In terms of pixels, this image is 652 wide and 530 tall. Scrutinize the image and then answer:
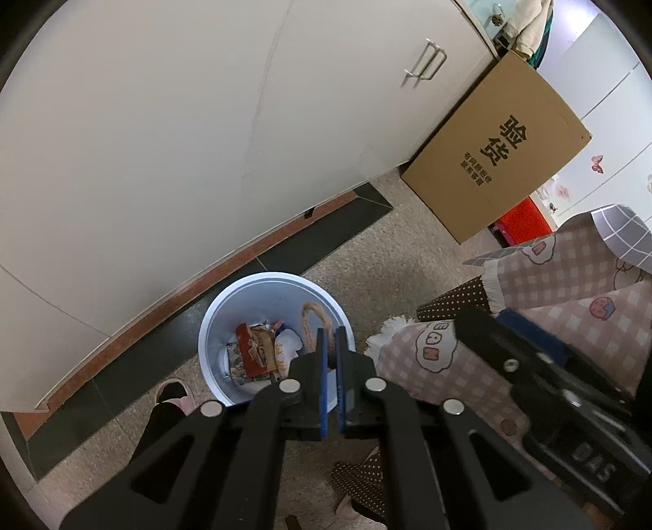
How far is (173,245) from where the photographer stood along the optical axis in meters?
0.379

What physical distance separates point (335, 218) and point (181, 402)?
0.731 meters

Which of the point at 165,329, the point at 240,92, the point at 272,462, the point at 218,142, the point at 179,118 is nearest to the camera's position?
the point at 272,462

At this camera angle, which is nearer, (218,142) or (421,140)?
(218,142)

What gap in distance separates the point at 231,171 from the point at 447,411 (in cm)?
39.0

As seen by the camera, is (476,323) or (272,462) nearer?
(272,462)

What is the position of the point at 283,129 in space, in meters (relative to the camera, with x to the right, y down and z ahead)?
(-0.068, -0.222, 0.340)

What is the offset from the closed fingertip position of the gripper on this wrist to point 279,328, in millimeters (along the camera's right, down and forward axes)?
(-114, 101, 455)

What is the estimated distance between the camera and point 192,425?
0.059m

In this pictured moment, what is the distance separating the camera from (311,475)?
0.498 metres

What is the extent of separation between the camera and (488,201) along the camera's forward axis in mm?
872

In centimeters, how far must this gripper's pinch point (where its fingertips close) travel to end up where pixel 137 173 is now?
26.9

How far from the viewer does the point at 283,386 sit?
0.083 m

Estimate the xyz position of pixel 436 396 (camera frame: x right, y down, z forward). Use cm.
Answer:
(13.4, 15.3, 26.0)

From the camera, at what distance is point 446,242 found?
1046mm

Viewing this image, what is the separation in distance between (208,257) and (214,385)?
1.019 feet

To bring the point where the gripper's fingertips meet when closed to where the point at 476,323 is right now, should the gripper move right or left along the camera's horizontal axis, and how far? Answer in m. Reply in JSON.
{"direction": "right", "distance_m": 0.065}

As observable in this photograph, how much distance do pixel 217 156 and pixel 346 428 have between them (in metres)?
0.343

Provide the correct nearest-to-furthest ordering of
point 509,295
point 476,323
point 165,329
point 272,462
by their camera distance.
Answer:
1. point 272,462
2. point 476,323
3. point 509,295
4. point 165,329

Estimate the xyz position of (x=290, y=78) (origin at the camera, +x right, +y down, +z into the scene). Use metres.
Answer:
(-0.047, -0.249, 0.251)

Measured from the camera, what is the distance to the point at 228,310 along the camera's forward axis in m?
0.422

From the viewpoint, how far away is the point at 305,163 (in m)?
0.486

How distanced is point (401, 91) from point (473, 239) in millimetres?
959

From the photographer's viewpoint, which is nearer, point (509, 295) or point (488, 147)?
point (509, 295)

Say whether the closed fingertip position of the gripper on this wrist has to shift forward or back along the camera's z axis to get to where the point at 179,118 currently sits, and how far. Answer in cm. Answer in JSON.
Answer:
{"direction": "forward", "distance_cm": 6.3}

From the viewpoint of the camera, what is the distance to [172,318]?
21.45 inches

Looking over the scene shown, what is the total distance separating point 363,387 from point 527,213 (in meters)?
1.453
